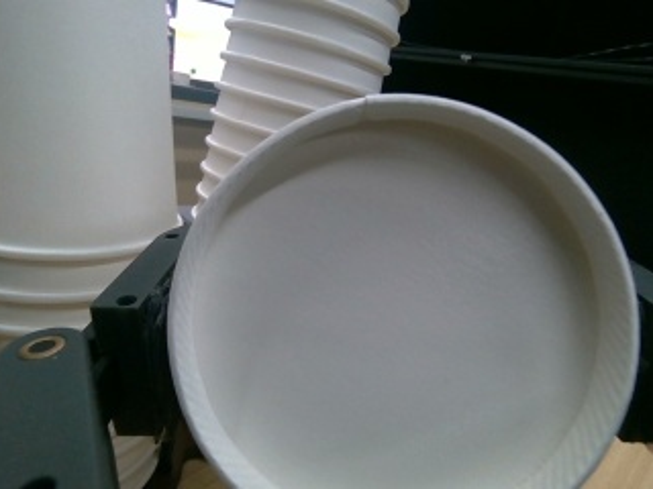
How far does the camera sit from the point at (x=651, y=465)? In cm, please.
Its depth is about 31.3 centimetres.
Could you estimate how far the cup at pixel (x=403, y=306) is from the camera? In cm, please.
It's 7.7 centimetres away.
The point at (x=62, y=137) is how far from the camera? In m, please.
Roughly 0.138 metres.
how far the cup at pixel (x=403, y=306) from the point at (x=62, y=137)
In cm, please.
Best guess: 12.2 centimetres.
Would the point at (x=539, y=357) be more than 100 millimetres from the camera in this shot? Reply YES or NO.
NO.
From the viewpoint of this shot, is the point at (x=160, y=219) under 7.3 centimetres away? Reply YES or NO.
NO.
